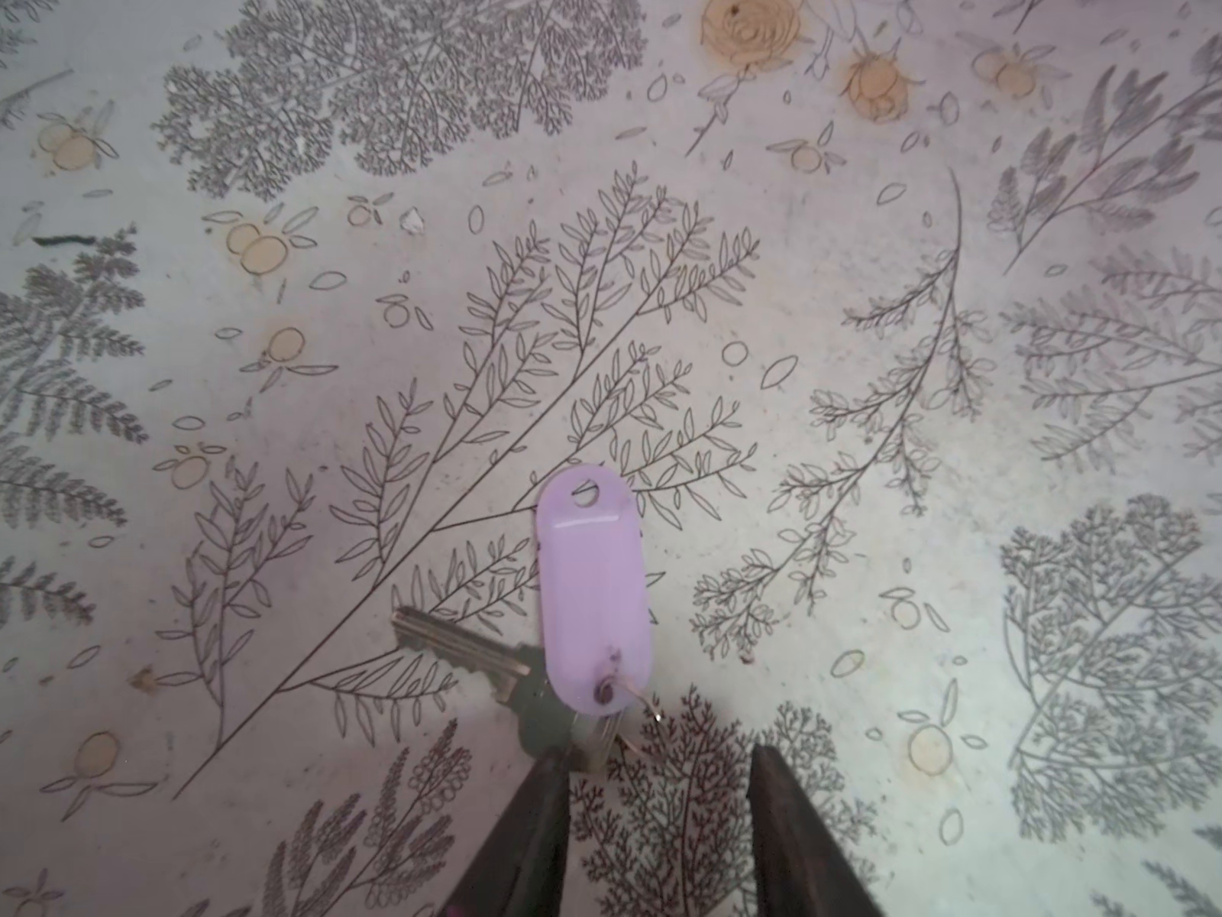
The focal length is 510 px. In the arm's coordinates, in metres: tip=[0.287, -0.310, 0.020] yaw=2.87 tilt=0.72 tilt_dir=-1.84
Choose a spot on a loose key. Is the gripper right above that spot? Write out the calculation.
Loose key: at (464, 655)
Going straight down, the gripper lands at: (658, 763)
Offset right in the picture ≈ -0.041 m
Offset up in the picture ≈ 0.021 m
Picture right, in the arm's axes = (cos(yaw), sin(yaw)) = (cos(2.87), sin(2.87)) = (-0.963, 0.268)
Picture up, in the arm's axes = (-sin(yaw), cos(yaw)) = (-0.268, -0.963)
Move = offset right × picture right + offset up × picture up = -0.041 × (-0.963, 0.268) + 0.021 × (-0.268, -0.963) = (0.034, -0.031) m
New position = tip + move = (0.287, -0.310) + (0.034, -0.031) = (0.321, -0.341) m
Distance to move = √(0.034² + (-0.031)²) = 0.046 m
Lined up (within 0.02 m)? 0.046 ≥ 0.02, so no
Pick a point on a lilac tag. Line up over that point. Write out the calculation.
Lilac tag: at (594, 586)
Going straight down, the gripper lands at: (658, 763)
Offset right in the picture ≈ -0.014 m
Offset up in the picture ≈ 0.033 m
Picture right, in the arm's axes = (cos(yaw), sin(yaw)) = (cos(2.87), sin(2.87)) = (-0.963, 0.268)
Picture up, in the arm's axes = (-sin(yaw), cos(yaw)) = (-0.268, -0.963)
Move = offset right × picture right + offset up × picture up = -0.014 × (-0.963, 0.268) + 0.033 × (-0.268, -0.963) = (0.005, -0.036) m
New position = tip + move = (0.287, -0.310) + (0.005, -0.036) = (0.292, -0.346) m
Distance to move = √(0.005² + (-0.036)²) = 0.036 m
Lined up already (within 0.02 m)? 0.036 ≥ 0.02, so no
